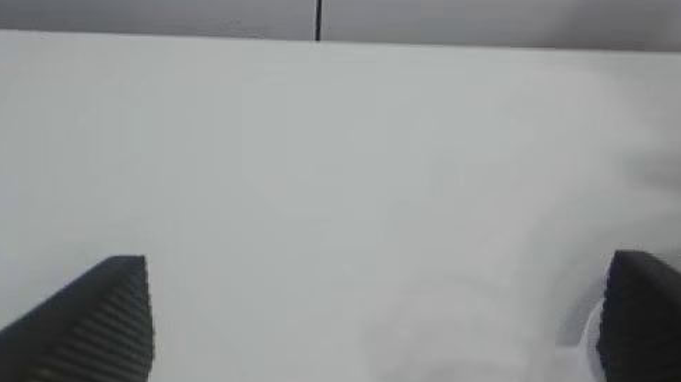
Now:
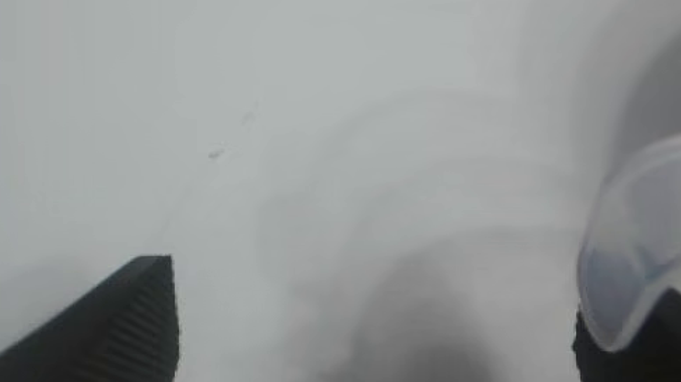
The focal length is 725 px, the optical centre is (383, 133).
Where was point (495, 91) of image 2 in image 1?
[505, 283]
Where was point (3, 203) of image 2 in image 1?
[227, 290]
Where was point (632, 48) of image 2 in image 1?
[587, 274]
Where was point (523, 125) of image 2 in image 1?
[517, 307]
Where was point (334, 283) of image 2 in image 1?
[401, 374]
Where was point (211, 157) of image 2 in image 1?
[341, 287]
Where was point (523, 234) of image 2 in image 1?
[506, 369]
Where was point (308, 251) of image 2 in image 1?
[389, 353]
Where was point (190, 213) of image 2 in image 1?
[328, 318]
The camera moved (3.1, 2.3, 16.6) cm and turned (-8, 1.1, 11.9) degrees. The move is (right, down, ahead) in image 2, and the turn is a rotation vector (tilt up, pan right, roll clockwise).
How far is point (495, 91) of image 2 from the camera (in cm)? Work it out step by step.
Match in image 1: (505, 283)
Lens distortion: small
Corrected for the turn = (505, 283) rotated by (8, -1.1, -11.9) degrees = (506, 154)
Shift in y = 154 - 91 = 63 px
Pixels from centre = 154 - 133 = 21 px
Depth = (focal length * move down - pixels from centre * move ahead) / shift = (725 * 2.3 - 21 * 16.6) / 63 = (1667.5 - 348.6) / 63 = 1318.9 / 63 = 20.9 cm
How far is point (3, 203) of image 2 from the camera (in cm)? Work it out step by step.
Match in image 1: (227, 290)
Lens distortion: small
Corrected for the turn = (227, 290) rotated by (8, -1.1, -11.9) degrees = (241, 217)
Shift in x = 241 - 3 = 238 px
Pixels from centre = 241 - 383 = -142 px
Depth = (focal length * move right - pixels from centre * move ahead) / shift = (725 * 3.1 - (-142) * 16.6) / 238 = (2247.5 - (-2357.2)) / 238 = 4604.7 / 238 = 19.3 cm
